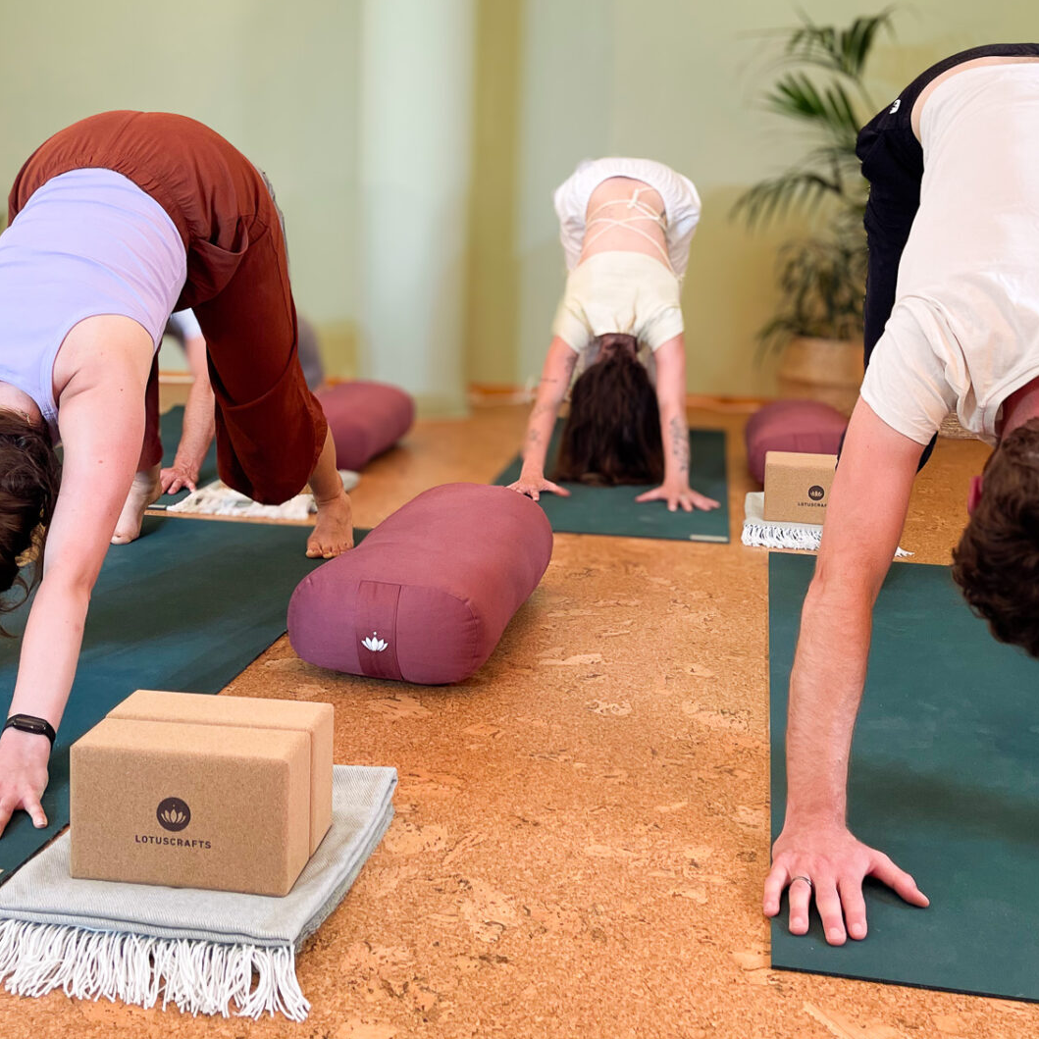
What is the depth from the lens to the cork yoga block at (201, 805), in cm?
156.1
